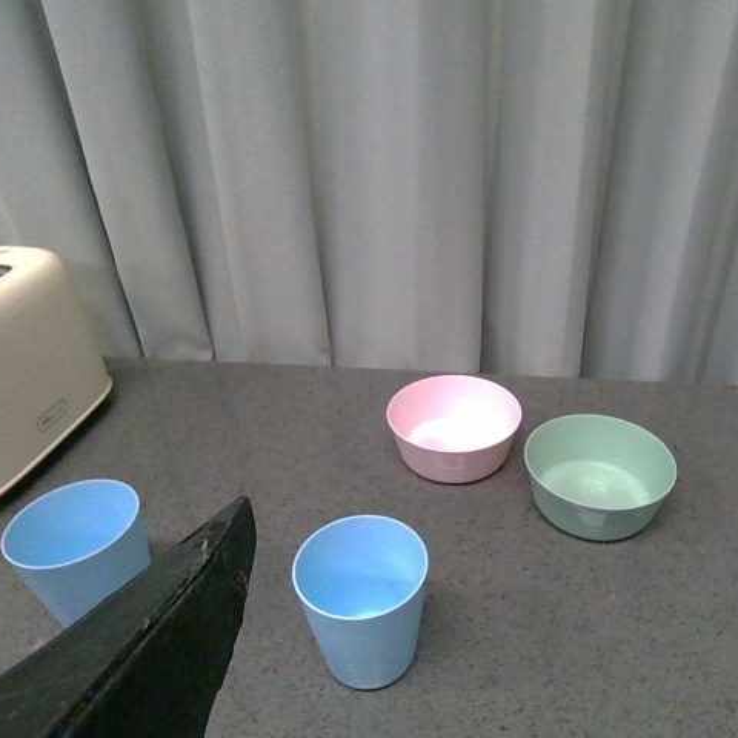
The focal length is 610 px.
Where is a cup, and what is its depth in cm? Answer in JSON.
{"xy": [362, 568], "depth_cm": 39.7}
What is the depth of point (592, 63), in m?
0.518
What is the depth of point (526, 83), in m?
0.554
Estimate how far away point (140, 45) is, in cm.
54.5
